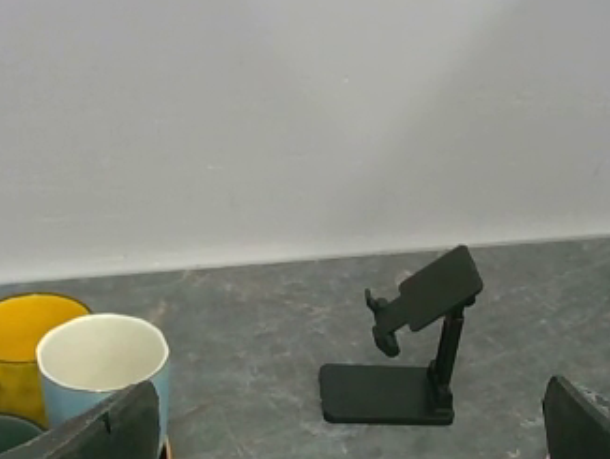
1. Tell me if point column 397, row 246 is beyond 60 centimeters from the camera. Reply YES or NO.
YES
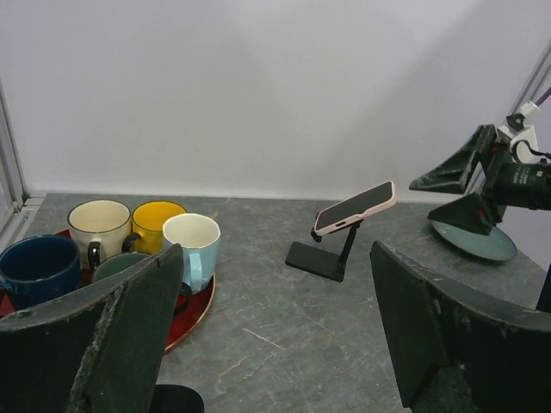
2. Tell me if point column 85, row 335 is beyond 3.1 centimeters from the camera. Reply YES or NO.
YES
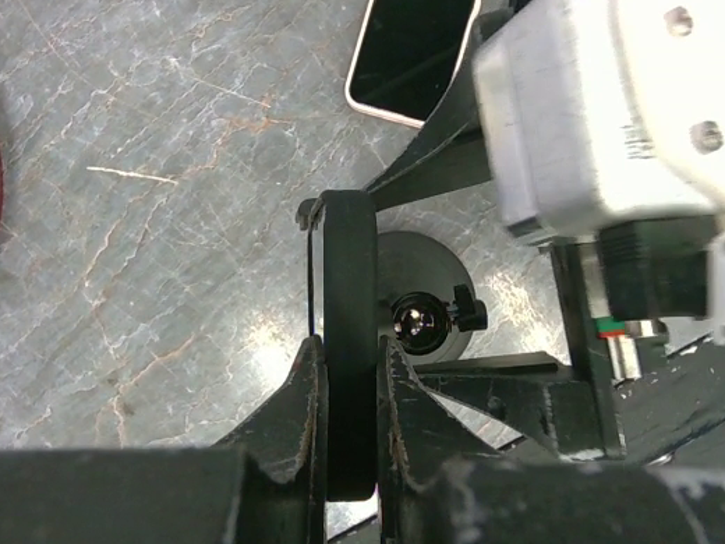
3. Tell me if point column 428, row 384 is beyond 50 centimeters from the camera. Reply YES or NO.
NO
